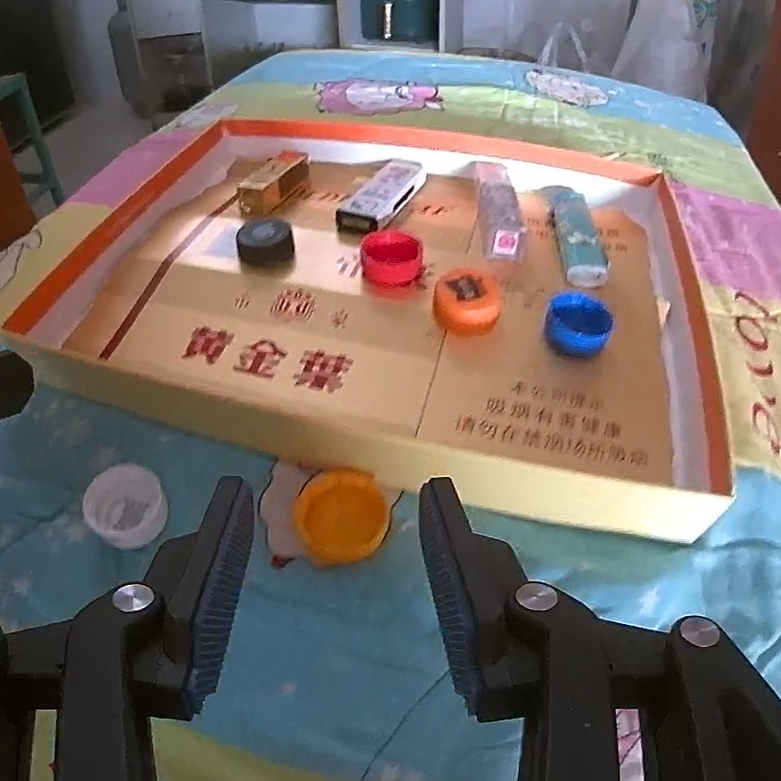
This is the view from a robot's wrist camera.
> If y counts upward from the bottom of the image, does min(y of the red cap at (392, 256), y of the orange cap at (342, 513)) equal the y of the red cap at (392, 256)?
No.
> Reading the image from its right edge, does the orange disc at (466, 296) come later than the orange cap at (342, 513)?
No.
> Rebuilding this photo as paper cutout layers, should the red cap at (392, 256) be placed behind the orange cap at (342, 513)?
Yes.
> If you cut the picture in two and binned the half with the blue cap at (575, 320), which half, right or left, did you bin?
Right.
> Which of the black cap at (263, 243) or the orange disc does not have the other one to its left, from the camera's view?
The black cap.
